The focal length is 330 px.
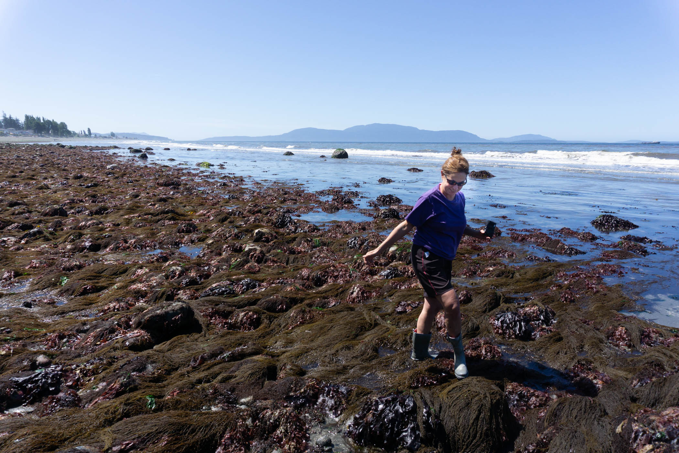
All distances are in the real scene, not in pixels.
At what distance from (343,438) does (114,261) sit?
21.3 ft

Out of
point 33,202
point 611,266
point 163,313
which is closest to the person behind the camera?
point 163,313

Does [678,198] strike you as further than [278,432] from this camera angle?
Yes

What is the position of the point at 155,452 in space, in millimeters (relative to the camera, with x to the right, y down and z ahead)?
(-1365, 1679, 2430)

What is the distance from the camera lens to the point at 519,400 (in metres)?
3.10

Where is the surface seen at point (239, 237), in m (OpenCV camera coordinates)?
(-2.70, 0.29, 8.84)

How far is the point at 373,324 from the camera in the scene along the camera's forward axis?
4.76m

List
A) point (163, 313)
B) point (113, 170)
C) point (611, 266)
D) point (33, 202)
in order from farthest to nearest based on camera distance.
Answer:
point (113, 170), point (33, 202), point (611, 266), point (163, 313)

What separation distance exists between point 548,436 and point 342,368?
6.38 ft

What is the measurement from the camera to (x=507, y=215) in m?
11.6

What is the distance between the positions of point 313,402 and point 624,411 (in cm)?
271

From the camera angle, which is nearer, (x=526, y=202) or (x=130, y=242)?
(x=130, y=242)

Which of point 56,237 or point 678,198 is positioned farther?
point 678,198

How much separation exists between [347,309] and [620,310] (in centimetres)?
410

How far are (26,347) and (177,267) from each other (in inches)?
102

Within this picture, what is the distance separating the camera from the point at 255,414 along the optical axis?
2867mm

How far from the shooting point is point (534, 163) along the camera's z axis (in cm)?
3594

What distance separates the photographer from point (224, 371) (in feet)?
11.5

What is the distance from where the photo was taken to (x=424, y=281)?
3.34 metres

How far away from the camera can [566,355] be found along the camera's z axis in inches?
151

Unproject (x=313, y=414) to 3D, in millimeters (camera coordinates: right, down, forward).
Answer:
(-239, 1717, 3000)

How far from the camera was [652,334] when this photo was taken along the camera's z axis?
160 inches

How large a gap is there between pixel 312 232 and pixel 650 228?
384 inches
